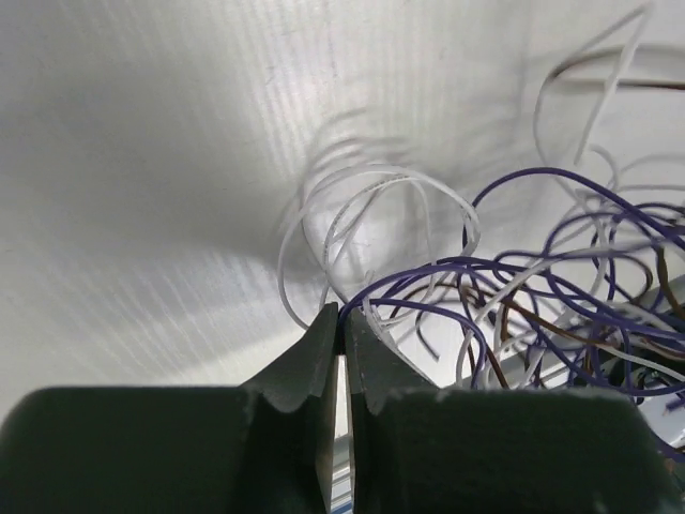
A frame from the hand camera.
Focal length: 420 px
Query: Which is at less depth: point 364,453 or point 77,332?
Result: Point 364,453.
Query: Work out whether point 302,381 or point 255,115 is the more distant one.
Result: Point 255,115.
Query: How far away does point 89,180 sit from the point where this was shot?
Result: 10.6 cm.
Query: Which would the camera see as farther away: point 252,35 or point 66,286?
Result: Point 66,286.
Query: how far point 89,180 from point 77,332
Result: 5.4 cm.
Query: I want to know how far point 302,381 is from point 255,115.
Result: 7.0 cm.
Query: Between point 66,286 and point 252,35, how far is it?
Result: 8.6 cm.
